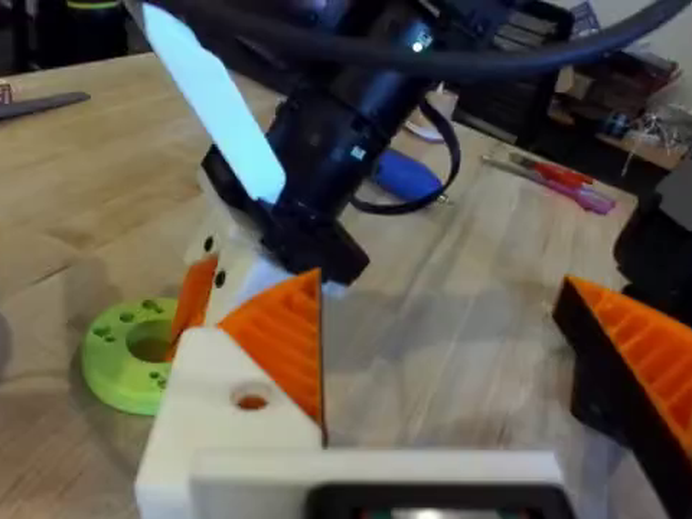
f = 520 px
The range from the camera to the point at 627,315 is 0.152 metres.
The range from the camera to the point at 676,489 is 0.114 metres.
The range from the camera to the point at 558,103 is 1.797 metres.
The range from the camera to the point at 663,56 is 1.975 metres.
